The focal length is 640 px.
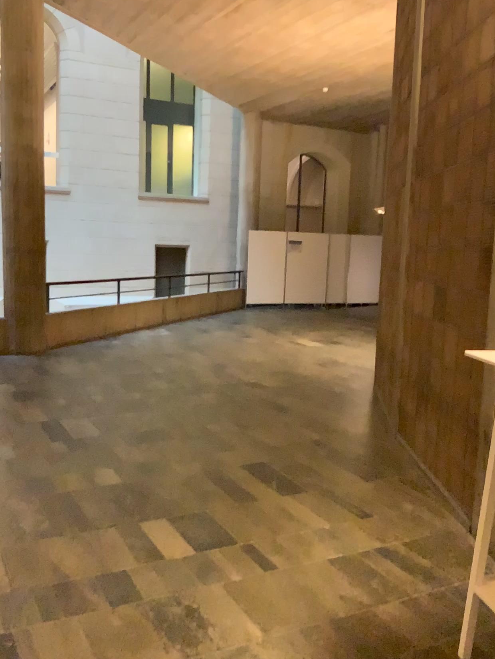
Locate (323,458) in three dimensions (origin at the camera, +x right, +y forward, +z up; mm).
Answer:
(552, 4681, -938)

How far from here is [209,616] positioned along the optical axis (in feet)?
8.75

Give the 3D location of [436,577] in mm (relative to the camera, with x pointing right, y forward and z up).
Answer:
(903, 3077, -1184)

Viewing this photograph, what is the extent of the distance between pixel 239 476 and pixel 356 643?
1833 mm

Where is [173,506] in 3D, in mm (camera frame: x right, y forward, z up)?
(-434, 3770, -1039)

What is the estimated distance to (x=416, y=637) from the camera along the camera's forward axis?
258cm

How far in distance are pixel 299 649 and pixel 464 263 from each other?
2.32 metres

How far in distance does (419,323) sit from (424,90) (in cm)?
167

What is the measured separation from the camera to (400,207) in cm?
499

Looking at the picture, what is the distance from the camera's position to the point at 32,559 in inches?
121

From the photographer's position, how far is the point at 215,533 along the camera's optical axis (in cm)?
345

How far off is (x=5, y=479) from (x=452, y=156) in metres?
3.49

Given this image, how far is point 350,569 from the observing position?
3.12m

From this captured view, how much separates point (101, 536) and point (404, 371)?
2683 millimetres

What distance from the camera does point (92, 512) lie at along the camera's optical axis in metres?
3.64

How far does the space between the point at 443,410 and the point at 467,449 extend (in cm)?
50

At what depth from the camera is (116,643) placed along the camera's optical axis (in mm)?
2459

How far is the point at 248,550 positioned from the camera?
327cm
